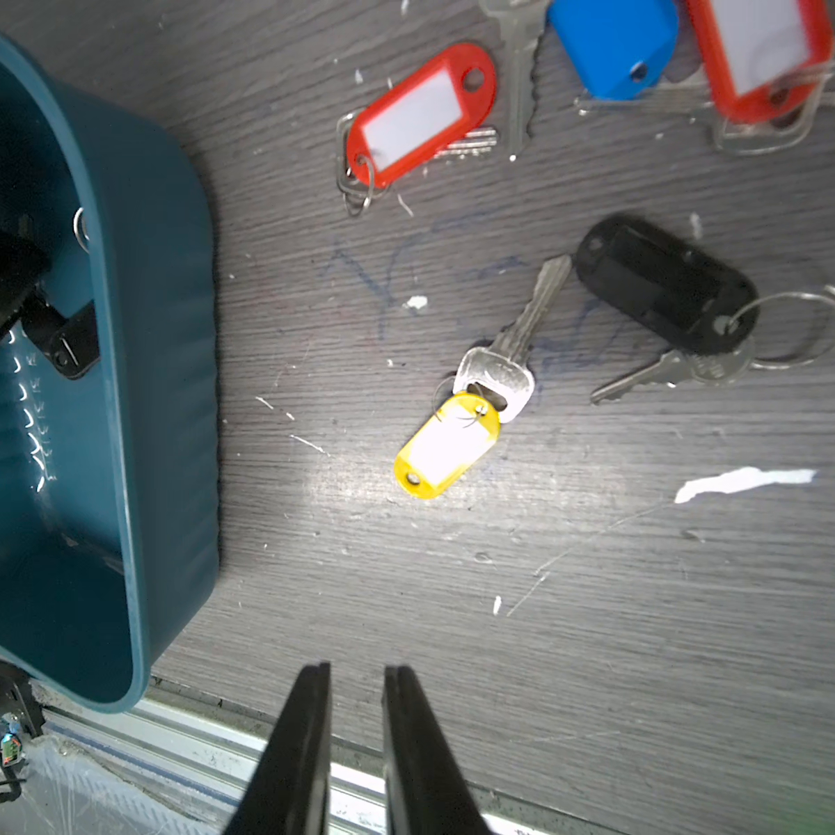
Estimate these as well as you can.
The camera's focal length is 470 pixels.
Prompt: Going from the yellow-tagged key at 456,436 to the silver key at 494,367, what are the camera-frame left/right, up/down and forward/back distances? Give it in centimetres. Positive means right and down and forward.
Response: 1.1, -2.2, -0.9

Prompt: Is the yellow-tagged key at 456,436 too broad to fit between fingers with a 3.7 cm opening? (Y/N)
Response: N

